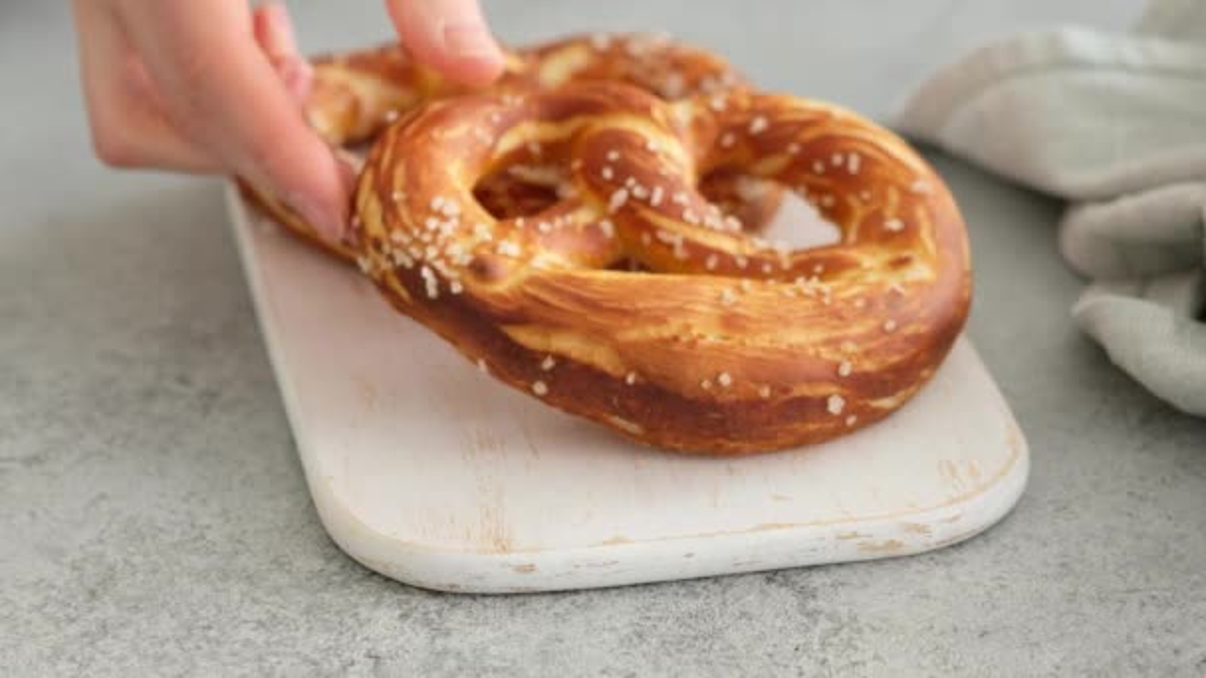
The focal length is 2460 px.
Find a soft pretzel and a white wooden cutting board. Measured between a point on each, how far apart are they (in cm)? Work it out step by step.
Soft pretzel: pixel (695, 280), depth ~ 53.2 cm
White wooden cutting board: pixel (574, 476), depth ~ 53.3 cm
Offset across the image ~ 5.0 cm
Depth offset = 53.3 - 53.2 = 0.1 cm
Total distance = sqrt(offset across the image**2 + depth offset**2) = sqrt(5.0**2 + 0.1**2) = 5.0 cm
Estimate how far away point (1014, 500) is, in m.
0.540
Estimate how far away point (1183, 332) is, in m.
0.568
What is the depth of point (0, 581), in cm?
51.8
